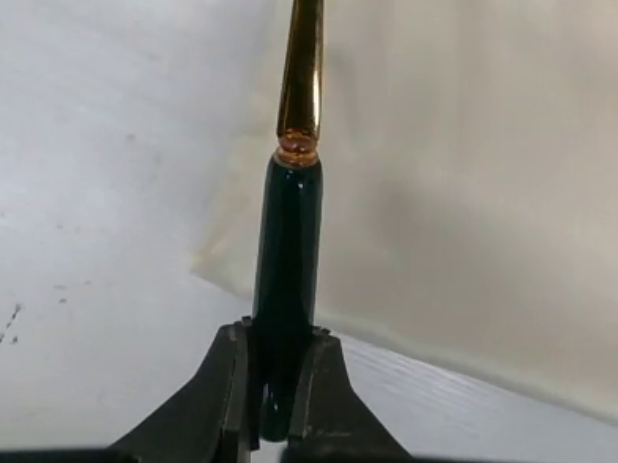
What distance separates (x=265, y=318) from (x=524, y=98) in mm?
149

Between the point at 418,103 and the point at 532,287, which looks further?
the point at 532,287

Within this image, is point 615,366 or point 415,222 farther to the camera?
point 615,366

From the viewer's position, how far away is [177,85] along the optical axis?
0.722 feet

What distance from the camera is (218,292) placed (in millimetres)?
248

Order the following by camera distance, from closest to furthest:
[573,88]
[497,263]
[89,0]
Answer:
[89,0] → [573,88] → [497,263]

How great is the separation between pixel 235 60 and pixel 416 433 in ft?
0.590

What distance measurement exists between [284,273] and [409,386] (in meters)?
0.163

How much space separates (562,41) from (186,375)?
0.194m

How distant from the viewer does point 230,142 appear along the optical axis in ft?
0.746

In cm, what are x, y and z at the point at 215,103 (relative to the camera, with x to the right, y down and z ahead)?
(-3.3, -4.5, 22.3)

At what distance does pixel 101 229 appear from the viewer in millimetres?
235

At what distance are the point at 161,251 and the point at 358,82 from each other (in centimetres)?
9.7

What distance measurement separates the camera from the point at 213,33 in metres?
0.215

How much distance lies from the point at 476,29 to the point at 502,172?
0.174ft

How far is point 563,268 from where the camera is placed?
9.97 inches

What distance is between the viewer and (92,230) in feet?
0.772

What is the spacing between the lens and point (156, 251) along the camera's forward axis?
9.45 inches

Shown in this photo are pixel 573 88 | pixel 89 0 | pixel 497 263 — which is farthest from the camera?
pixel 497 263

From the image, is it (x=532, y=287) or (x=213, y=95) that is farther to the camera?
(x=532, y=287)

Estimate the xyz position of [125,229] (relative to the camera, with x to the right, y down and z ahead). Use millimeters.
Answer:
(-70, -1, 236)

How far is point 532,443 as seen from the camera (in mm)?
285

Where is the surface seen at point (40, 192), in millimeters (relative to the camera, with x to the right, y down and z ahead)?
(-99, -14, 229)
